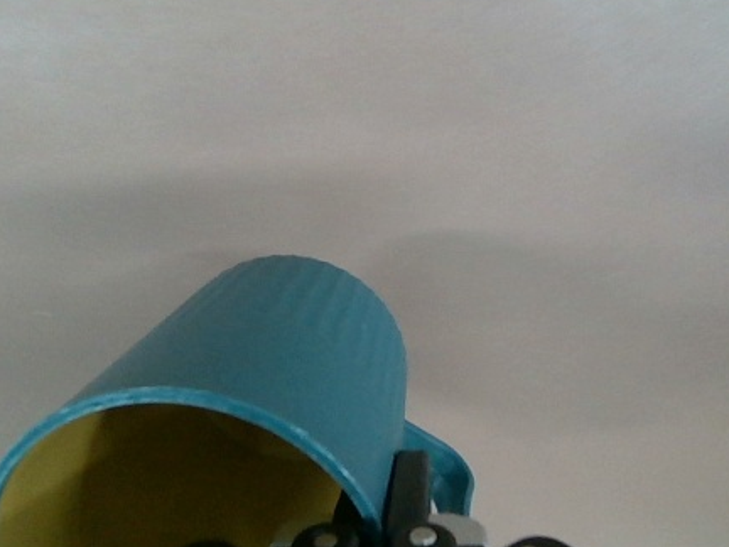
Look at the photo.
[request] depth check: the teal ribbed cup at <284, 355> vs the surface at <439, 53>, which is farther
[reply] surface at <439, 53>
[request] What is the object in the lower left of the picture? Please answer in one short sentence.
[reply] It is a blue cup with a yellow interior.
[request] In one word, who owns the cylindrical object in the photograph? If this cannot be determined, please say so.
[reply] Unknown.
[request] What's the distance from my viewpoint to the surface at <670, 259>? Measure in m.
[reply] 0.271
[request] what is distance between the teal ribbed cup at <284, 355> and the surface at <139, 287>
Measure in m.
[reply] 0.177
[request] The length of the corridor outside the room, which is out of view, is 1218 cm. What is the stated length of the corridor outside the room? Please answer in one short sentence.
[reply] The corridor is stated to be 1218 cm long.
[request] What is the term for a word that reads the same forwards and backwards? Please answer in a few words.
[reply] A palindrome.
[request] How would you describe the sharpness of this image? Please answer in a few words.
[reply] Somewhat soft and grainy.
